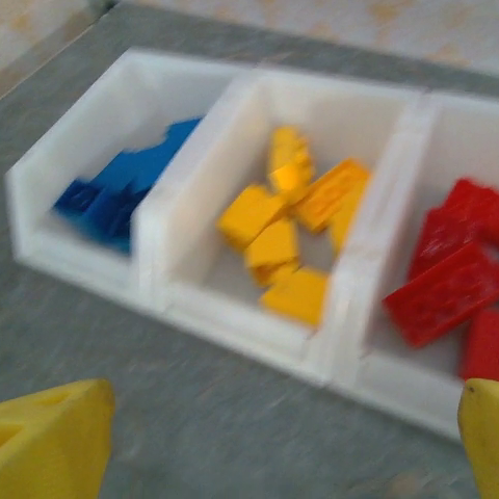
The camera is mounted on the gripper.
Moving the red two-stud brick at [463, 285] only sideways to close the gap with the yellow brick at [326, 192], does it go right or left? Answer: Left.
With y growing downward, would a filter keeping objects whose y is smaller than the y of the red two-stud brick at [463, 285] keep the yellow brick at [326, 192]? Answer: Yes.
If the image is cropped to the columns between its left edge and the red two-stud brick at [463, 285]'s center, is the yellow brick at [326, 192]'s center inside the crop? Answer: Yes.
